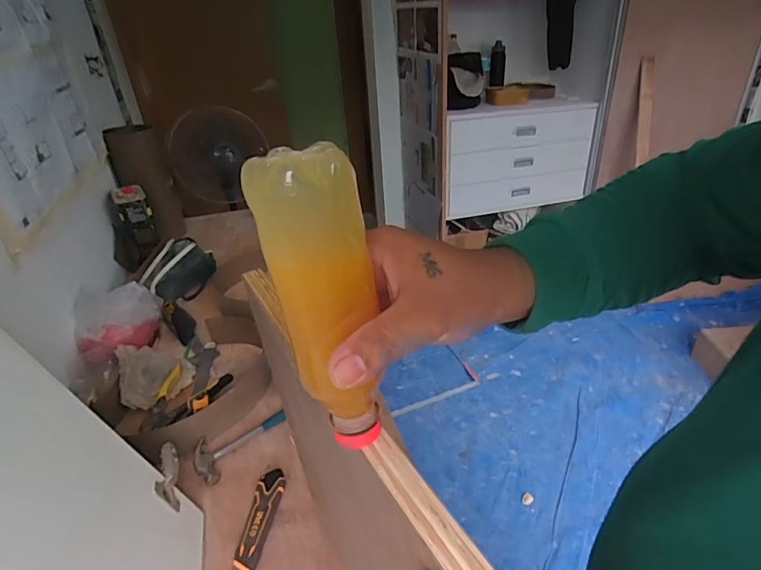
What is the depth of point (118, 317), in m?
1.025
